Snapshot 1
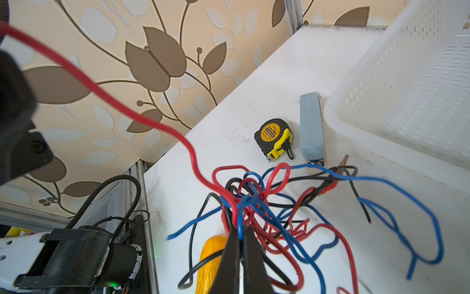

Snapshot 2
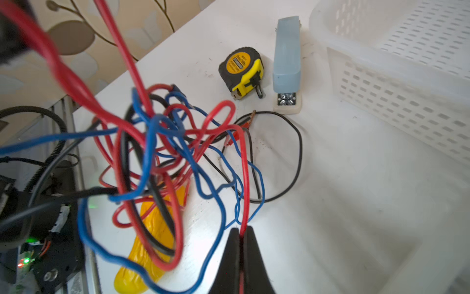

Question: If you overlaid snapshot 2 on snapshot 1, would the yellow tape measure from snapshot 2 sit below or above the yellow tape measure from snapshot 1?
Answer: above

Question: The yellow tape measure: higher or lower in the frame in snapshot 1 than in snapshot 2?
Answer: lower

